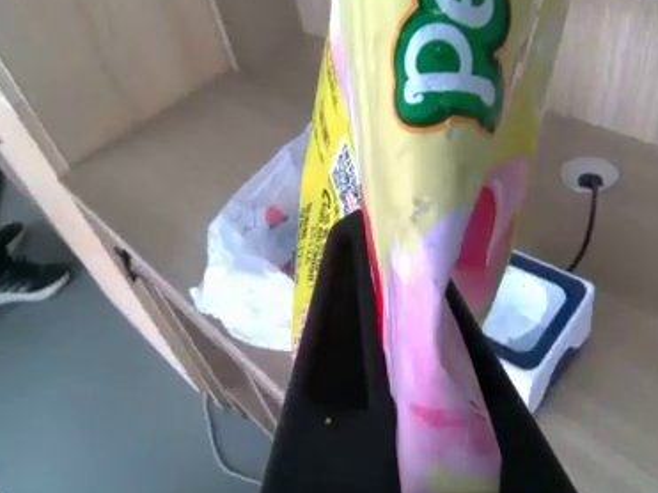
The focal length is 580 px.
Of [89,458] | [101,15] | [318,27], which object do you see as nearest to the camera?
[101,15]

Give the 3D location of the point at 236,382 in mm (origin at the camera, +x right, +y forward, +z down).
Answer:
(-193, 1210, 285)

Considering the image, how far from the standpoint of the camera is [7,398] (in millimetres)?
1542

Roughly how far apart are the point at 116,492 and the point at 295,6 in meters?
1.085

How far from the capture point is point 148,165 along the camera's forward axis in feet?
2.697

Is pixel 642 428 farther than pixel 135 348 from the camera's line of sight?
No

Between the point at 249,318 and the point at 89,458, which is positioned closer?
the point at 249,318

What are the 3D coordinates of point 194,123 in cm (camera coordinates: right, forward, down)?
(-20.2, 87.4, -18.6)

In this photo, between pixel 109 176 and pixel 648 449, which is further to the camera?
pixel 109 176

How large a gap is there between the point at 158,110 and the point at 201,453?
76.8cm

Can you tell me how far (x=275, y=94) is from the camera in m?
0.876

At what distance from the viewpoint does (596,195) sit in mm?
604

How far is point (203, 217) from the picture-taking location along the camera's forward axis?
713 mm

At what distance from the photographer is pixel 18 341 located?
1688mm

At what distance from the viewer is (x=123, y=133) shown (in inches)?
34.56

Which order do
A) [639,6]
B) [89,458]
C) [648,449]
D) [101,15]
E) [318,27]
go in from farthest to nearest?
[89,458] > [318,27] > [101,15] > [639,6] > [648,449]

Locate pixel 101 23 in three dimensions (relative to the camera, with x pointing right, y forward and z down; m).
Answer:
(-0.307, 0.786, -0.302)

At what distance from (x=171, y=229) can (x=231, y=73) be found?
1.158 ft

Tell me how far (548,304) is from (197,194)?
1.535 feet

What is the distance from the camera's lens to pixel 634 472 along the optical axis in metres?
0.417

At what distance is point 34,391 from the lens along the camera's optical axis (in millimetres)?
1540

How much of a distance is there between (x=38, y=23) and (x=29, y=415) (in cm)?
111.8

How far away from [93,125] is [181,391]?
0.768 m
